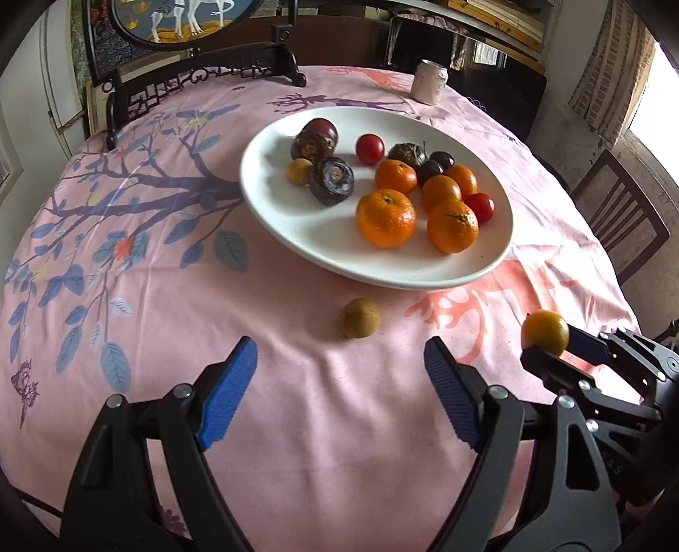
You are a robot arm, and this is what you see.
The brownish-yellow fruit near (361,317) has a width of one inch.
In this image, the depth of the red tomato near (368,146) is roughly nine inches.
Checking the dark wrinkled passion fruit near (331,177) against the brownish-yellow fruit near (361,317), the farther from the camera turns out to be the dark wrinkled passion fruit.
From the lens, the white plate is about eight inches away.
